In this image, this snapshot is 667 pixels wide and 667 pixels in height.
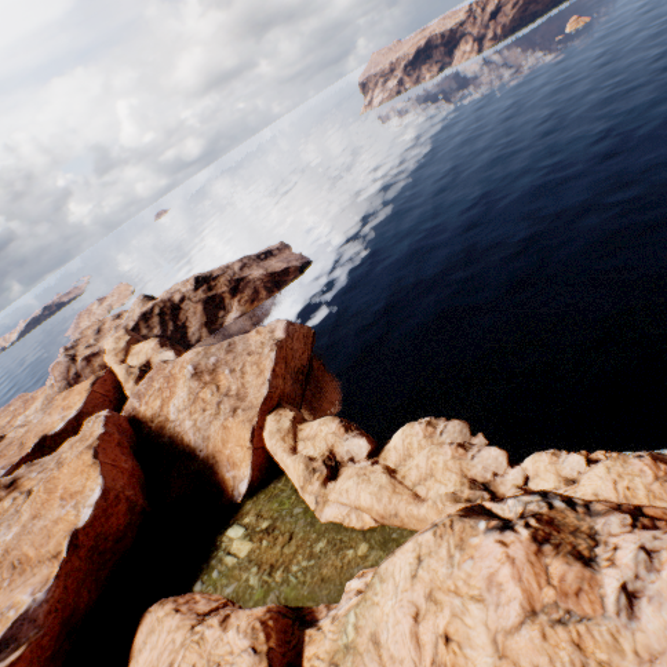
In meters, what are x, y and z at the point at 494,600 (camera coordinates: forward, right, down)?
(17.26, 6.72, 11.17)

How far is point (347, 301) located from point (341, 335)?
29.1 ft

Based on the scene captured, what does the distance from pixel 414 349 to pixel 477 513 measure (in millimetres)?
27858

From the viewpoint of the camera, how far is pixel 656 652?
48.9ft

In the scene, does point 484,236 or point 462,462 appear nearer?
point 462,462

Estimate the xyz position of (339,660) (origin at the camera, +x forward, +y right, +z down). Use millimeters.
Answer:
(20688, 312, 16417)

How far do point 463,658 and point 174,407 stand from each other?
4805 centimetres

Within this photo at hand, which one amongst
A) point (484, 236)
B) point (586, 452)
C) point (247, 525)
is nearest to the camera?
point (586, 452)

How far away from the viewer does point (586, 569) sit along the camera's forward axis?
17.0m

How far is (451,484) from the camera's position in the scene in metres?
30.0

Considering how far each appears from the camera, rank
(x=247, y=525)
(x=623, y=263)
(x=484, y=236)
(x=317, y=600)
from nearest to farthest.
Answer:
1. (x=317, y=600)
2. (x=247, y=525)
3. (x=623, y=263)
4. (x=484, y=236)

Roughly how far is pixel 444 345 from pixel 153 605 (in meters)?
35.4

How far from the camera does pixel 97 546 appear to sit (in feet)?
120

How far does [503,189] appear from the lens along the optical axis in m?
70.4

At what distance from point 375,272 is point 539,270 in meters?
27.1

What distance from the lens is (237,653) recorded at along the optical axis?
22500mm

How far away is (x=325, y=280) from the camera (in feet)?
257

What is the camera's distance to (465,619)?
57.4 feet

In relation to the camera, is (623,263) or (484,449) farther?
(623,263)

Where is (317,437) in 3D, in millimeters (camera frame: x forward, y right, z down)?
(40330, -1433, 9792)

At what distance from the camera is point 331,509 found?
3432 centimetres

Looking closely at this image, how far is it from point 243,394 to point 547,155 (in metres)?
60.8
